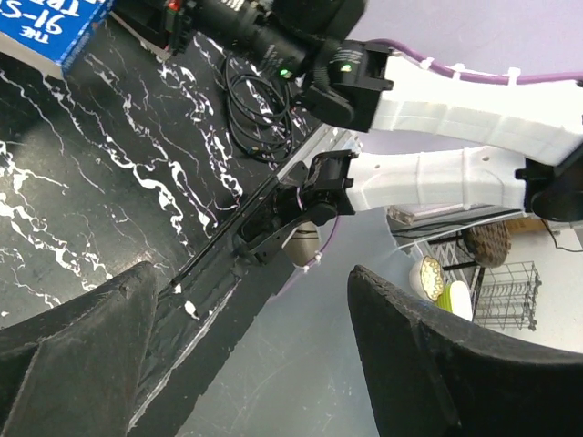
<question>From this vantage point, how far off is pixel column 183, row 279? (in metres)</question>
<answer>0.488 m from the camera.</answer>
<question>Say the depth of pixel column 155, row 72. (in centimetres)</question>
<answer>Pixel column 155, row 72 sits about 51.9 cm away.</answer>
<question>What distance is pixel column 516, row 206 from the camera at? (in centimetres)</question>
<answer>44.8 cm.</answer>
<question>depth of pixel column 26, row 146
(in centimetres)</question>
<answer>38.4 cm from the camera.</answer>
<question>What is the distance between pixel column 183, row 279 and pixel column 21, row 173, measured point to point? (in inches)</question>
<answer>Estimated: 8.5 in.</answer>
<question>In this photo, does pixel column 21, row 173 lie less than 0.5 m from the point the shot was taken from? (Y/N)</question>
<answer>Y</answer>
